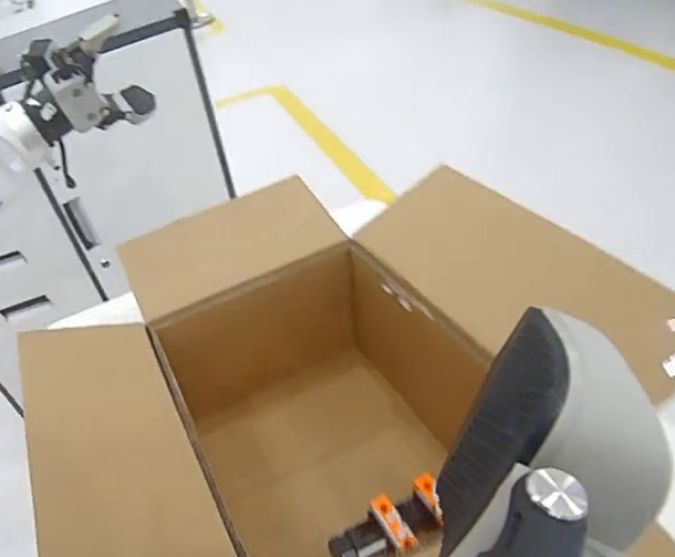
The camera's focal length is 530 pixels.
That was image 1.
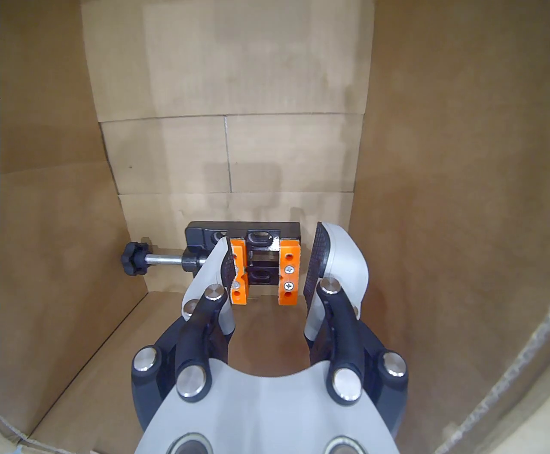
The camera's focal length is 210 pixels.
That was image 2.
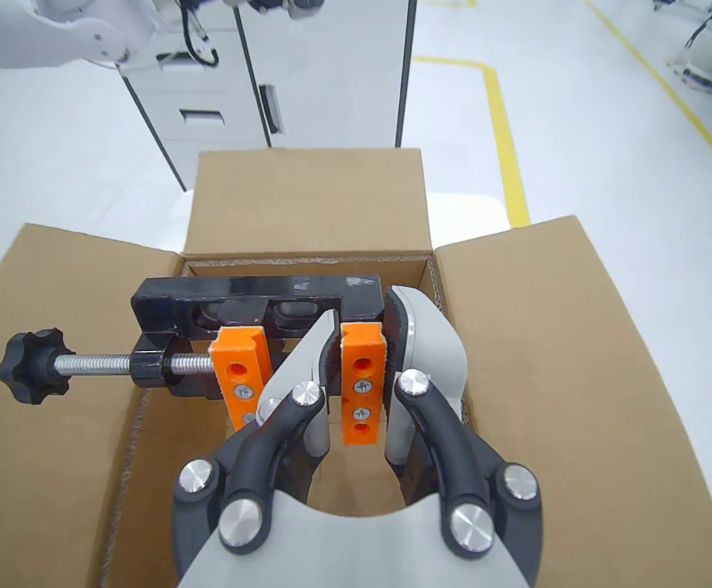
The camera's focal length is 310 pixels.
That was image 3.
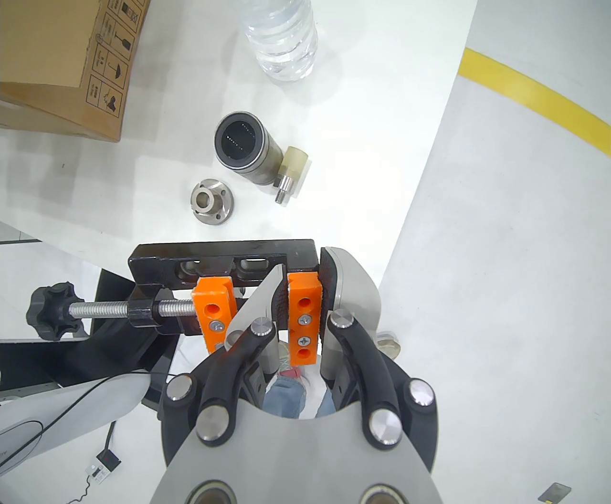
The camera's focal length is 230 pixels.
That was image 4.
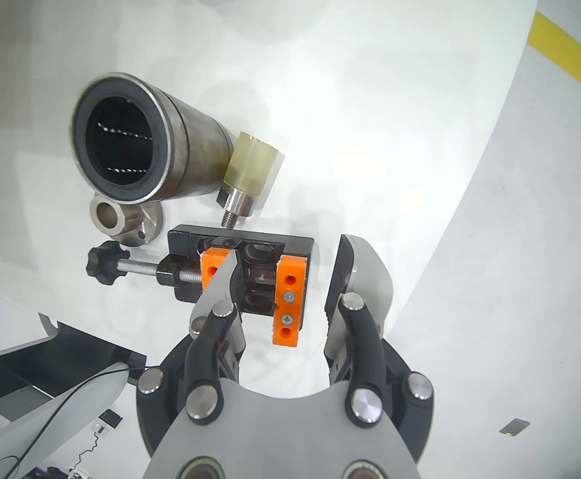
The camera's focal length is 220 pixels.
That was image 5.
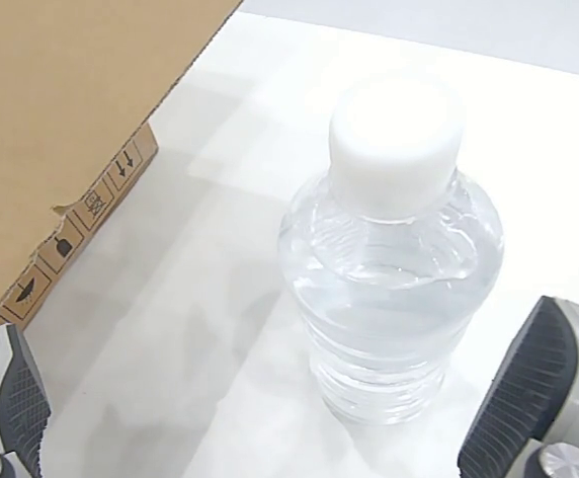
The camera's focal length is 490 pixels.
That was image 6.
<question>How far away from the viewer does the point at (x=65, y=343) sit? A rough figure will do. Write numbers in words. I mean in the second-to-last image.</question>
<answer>fifty-one centimetres</answer>
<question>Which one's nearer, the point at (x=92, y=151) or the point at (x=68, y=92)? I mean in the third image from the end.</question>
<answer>the point at (x=68, y=92)</answer>
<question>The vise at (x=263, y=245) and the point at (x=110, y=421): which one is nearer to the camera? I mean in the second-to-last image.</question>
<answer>the vise at (x=263, y=245)</answer>
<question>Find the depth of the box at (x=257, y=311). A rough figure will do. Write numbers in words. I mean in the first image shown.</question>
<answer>fifty-five centimetres</answer>
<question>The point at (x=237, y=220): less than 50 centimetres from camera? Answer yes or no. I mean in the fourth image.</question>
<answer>yes</answer>
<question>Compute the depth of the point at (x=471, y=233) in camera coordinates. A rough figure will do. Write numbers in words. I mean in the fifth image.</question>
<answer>seventy-one centimetres</answer>
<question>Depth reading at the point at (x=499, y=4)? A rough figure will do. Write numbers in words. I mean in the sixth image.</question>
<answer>one hundred forty-seven centimetres</answer>
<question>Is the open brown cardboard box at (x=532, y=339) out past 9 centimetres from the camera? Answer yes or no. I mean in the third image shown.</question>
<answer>yes</answer>
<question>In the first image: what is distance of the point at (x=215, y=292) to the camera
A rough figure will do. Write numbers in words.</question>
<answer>fifty-two centimetres</answer>
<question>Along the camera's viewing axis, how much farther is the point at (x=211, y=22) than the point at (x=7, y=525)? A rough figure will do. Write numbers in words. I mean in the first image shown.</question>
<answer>two hundred forty-four centimetres</answer>
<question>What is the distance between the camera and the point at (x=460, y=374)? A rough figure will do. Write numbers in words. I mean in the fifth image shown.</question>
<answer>eighty-four centimetres</answer>
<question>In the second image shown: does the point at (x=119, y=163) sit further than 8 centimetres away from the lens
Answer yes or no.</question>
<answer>yes</answer>
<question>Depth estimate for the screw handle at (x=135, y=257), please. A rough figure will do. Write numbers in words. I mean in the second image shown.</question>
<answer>nineteen centimetres</answer>
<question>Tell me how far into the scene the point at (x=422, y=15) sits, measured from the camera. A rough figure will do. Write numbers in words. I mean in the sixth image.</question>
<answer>one hundred forty-nine centimetres</answer>
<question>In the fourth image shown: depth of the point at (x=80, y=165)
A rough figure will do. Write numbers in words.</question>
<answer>thirty-three centimetres</answer>
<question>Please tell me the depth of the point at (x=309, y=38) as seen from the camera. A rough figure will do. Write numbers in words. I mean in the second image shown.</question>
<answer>fourteen centimetres</answer>
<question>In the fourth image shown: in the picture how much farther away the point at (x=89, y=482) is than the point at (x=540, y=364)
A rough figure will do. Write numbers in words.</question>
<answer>twenty-seven centimetres</answer>
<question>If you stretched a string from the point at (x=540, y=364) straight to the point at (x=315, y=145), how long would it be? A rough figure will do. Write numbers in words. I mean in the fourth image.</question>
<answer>one hundred eleven centimetres</answer>
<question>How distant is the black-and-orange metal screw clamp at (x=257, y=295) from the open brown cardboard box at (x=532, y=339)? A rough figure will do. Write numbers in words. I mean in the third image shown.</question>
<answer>nineteen centimetres</answer>
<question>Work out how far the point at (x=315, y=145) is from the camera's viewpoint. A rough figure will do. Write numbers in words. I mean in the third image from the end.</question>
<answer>twenty-seven centimetres</answer>
